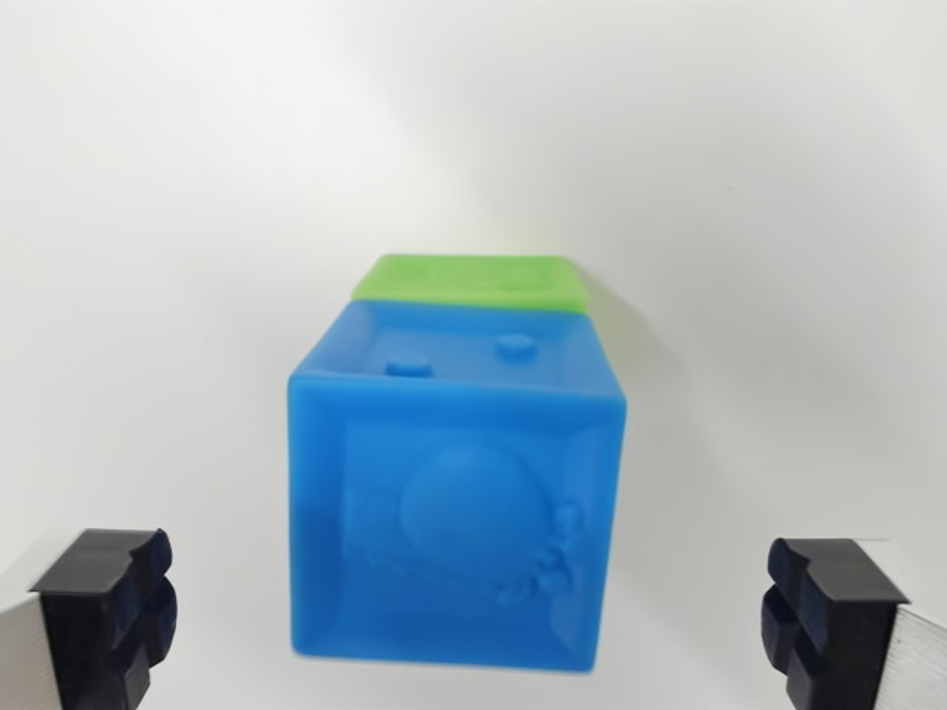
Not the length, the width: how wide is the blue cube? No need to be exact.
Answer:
Best guess: 5cm.
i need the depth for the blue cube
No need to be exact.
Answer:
Estimated at 12cm.
